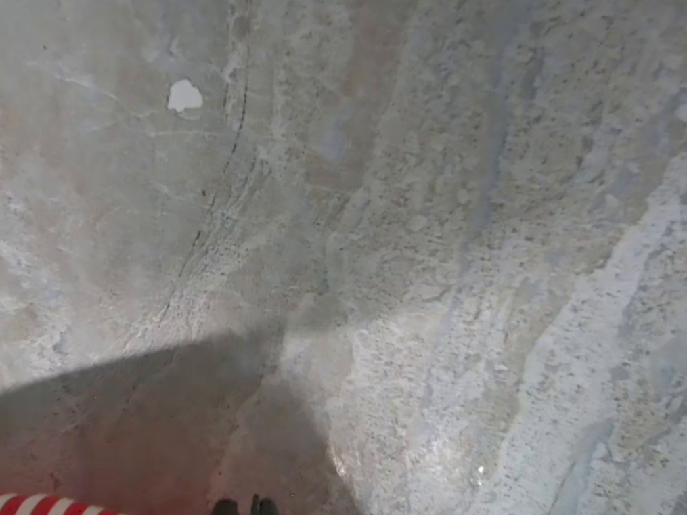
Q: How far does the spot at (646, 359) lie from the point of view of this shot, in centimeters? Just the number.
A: 13.9
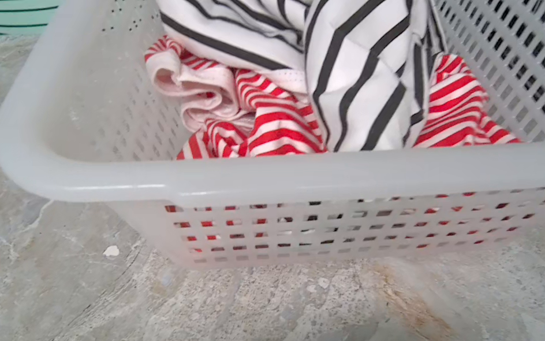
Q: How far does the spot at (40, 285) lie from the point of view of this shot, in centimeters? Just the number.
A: 20.8
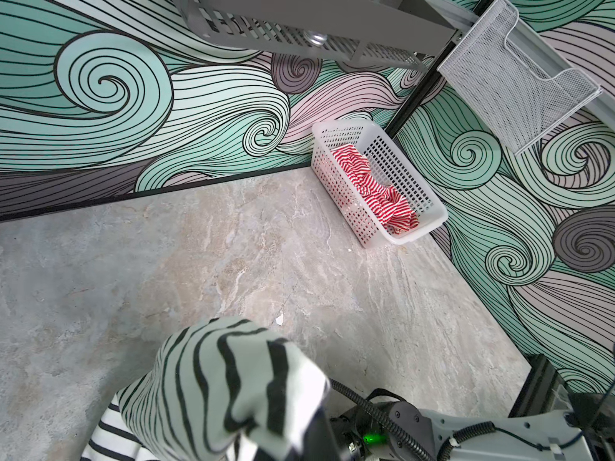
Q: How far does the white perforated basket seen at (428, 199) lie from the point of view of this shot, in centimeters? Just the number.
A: 68.0
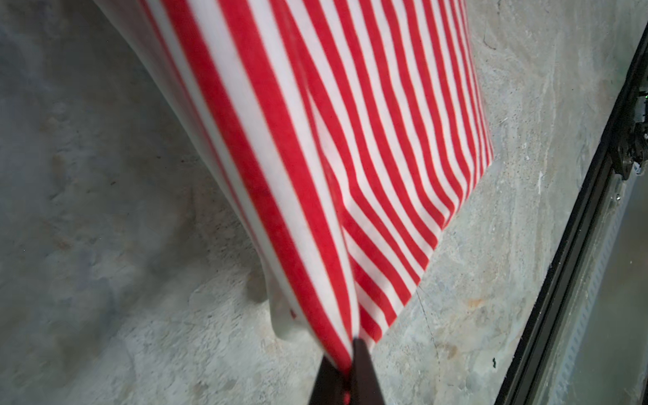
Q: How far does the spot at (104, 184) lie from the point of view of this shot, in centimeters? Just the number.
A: 11.5
